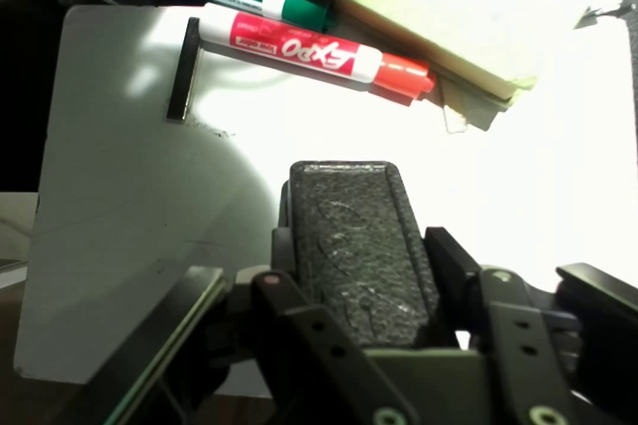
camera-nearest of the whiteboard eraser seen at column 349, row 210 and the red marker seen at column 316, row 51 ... the whiteboard eraser
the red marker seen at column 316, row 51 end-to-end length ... 0.12 m
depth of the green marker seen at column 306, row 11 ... 0.21 m
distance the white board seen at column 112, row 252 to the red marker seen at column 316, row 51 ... 0.15 m
